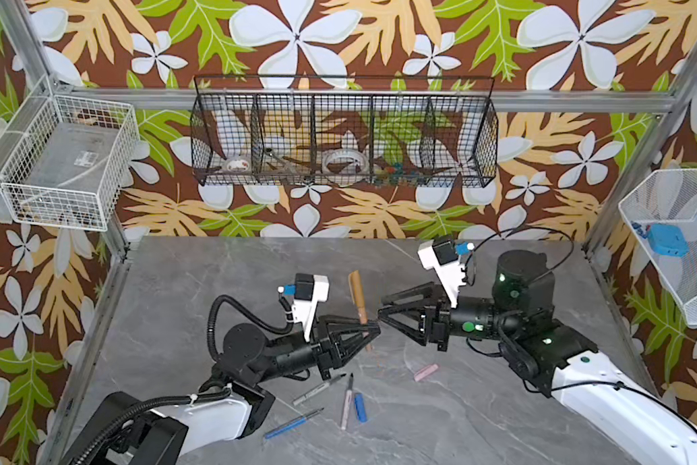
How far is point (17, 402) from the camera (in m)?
0.87
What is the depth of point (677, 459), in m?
0.46
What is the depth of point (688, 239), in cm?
88.9
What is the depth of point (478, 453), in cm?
90.1
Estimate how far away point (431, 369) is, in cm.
100.3
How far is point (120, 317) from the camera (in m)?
1.10
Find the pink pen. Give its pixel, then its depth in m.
(346, 417), 0.940 m
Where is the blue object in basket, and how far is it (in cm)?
(668, 240), 87.1 cm
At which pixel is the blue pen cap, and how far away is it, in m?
(359, 400), 0.963 m
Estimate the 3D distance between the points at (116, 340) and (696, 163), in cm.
119.4
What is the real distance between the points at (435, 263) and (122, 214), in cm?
86.2
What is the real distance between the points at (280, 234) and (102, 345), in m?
0.48
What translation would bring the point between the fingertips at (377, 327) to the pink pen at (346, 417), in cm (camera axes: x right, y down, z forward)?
-3.9, 18.4, 20.2
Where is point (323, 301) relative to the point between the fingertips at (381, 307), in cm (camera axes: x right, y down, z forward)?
-8.5, -0.9, -2.5
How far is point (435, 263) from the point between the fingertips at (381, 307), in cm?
11.0
